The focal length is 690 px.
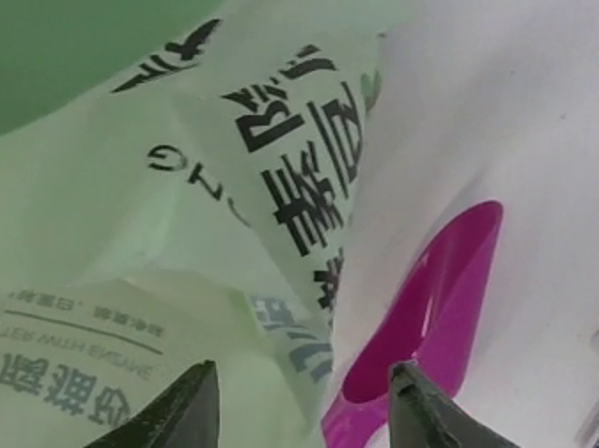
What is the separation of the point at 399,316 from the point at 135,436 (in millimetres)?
269

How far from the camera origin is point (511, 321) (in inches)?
14.70

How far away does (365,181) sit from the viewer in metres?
0.362

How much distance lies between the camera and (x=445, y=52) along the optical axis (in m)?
0.361

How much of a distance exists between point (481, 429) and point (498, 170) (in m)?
0.283

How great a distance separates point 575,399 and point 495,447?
321 millimetres

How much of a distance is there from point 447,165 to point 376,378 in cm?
11.7

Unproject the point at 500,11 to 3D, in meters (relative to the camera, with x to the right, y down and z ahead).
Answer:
(0.102, -0.107, 0.361)

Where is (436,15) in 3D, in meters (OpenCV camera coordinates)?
(0.069, -0.104, 0.359)

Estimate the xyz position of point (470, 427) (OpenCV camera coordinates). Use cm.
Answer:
(2.6, 3.1, 10.2)

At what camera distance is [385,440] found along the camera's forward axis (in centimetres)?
37.3

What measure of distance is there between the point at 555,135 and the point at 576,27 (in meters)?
0.055

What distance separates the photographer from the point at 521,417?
378 mm

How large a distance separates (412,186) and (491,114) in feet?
0.182

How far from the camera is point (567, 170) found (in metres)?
0.370

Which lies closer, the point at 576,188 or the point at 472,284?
the point at 472,284

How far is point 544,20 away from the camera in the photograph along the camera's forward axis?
0.363 metres

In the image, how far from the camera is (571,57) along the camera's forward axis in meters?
0.366

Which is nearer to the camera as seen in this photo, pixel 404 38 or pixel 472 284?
pixel 472 284

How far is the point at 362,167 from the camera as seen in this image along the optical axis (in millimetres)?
361
